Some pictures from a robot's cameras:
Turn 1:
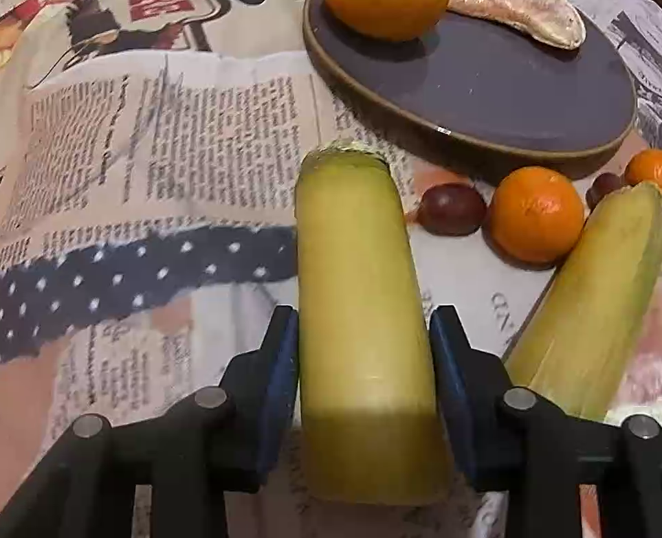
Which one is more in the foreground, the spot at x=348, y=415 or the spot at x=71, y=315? The spot at x=348, y=415
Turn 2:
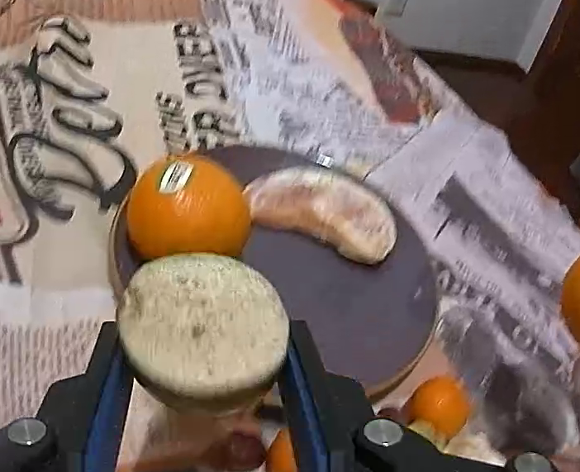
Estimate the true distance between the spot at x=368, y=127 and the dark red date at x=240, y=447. 32.6 cm
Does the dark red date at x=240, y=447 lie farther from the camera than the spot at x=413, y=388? Nope
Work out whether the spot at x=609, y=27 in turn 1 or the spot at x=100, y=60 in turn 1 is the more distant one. The spot at x=609, y=27 in turn 1
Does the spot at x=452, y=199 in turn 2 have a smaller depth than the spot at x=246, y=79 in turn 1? Nope
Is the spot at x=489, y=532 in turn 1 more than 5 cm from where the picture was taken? Yep
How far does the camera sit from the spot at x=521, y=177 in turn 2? 48.3 cm
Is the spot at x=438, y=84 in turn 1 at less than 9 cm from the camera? Nope
